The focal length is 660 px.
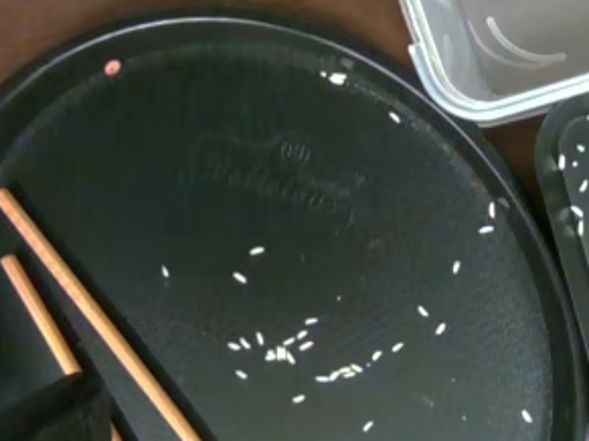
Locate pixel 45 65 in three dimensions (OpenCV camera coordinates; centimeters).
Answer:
(-12.2, -7.8, 35.0)

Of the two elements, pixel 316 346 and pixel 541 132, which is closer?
pixel 541 132

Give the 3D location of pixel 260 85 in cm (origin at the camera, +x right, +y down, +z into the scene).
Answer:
(-1.6, -6.5, 32.3)

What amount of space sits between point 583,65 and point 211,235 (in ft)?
0.65

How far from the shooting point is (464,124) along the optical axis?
281 mm

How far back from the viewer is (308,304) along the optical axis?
0.33 m

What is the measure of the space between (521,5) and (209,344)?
227 millimetres

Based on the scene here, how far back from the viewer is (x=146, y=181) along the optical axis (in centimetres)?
35.4

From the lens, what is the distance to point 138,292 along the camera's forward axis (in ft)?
1.20

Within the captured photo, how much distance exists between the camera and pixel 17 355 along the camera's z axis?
0.40 meters

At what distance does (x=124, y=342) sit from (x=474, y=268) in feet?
0.62

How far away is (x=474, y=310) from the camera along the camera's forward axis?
29.8 centimetres

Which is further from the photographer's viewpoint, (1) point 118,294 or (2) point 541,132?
(1) point 118,294

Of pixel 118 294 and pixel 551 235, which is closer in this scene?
pixel 551 235

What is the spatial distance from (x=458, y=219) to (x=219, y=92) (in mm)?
133

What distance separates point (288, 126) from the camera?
1.050 ft

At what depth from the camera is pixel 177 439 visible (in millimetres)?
370

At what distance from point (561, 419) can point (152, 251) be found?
0.22 m

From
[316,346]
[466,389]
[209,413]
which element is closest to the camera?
[466,389]

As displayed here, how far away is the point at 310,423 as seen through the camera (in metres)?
0.34

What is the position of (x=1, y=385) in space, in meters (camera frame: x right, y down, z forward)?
(-0.159, 0.090, 0.407)

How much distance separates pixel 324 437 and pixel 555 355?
122 millimetres

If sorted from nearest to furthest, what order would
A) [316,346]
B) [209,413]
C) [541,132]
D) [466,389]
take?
[541,132] < [466,389] < [316,346] < [209,413]
